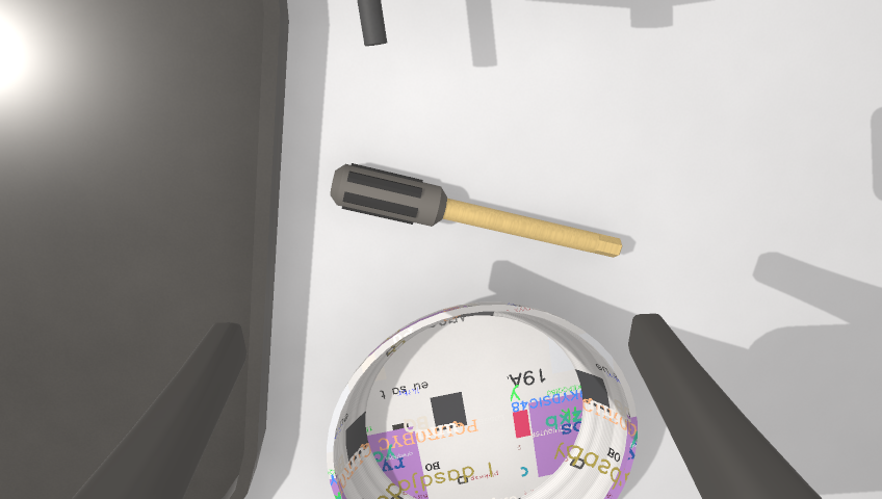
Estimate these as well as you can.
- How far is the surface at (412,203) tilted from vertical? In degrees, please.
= 82
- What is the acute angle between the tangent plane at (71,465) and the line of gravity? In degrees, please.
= 90
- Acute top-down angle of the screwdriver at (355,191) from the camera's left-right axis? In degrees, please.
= 14
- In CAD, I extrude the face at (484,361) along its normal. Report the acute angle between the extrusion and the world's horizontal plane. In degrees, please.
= 90
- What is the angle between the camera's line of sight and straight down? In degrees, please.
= 16
